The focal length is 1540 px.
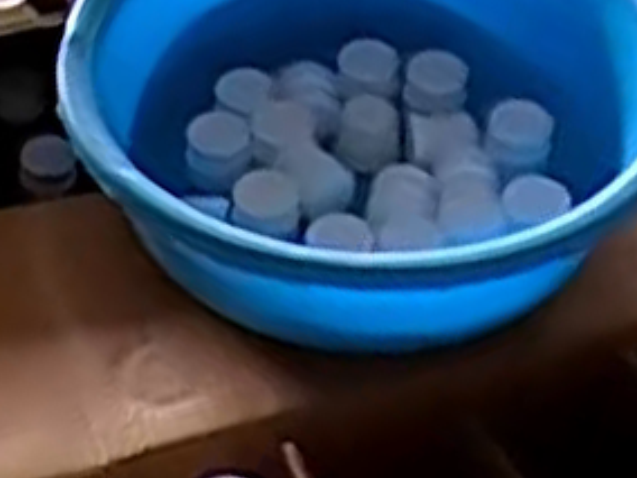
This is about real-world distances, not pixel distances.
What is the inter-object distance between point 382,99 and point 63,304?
0.265m

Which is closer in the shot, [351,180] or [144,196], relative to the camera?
[144,196]

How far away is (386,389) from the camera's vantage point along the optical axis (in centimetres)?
92.0

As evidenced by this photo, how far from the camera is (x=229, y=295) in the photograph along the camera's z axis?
91.0cm

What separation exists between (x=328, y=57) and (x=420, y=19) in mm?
70

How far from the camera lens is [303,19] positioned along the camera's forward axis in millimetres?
1127

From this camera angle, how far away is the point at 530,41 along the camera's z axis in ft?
3.694

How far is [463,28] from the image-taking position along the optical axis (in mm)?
1132

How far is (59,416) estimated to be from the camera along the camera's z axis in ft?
3.018

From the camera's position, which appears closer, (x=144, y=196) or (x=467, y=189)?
(x=144, y=196)

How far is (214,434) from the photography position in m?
0.913

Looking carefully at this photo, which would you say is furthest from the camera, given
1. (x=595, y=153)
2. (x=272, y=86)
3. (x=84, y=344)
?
(x=595, y=153)

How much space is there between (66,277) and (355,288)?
24.3cm

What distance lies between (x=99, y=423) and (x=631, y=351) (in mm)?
328

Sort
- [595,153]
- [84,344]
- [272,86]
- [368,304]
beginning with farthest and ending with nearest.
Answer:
1. [595,153]
2. [272,86]
3. [84,344]
4. [368,304]

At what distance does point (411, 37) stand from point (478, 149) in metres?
0.140

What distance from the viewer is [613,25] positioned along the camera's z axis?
106.5 cm

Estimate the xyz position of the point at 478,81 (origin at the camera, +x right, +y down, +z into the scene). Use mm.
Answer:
(116, -114, 1149)

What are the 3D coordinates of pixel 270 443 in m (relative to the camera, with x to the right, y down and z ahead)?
(-0.028, 0.120, 0.907)

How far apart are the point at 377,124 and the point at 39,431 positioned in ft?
1.057

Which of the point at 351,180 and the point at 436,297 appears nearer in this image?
the point at 436,297

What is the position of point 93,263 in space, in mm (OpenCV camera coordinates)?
(-151, 16, 1029)

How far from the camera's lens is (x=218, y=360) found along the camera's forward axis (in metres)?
0.941
